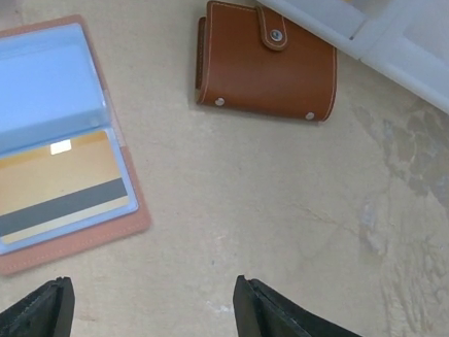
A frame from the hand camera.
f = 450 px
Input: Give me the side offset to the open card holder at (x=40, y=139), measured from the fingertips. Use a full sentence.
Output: The left/right displacement of the open card holder at (x=40, y=139) relative to the tool tip is 0.07 meters left.
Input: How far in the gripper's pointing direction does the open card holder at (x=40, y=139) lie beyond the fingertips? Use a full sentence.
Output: The axial distance from the jaws to the open card holder at (x=40, y=139) is 0.16 meters.
